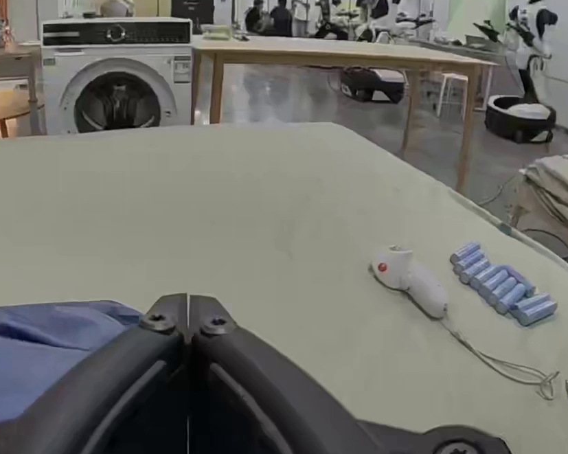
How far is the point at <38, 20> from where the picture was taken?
446.6 centimeters
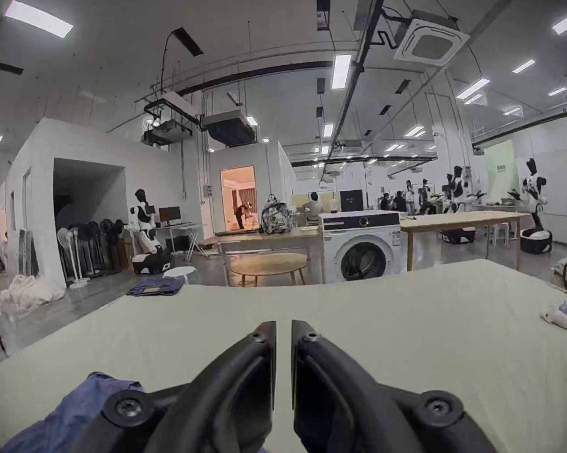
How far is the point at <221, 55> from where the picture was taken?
411.7 centimeters
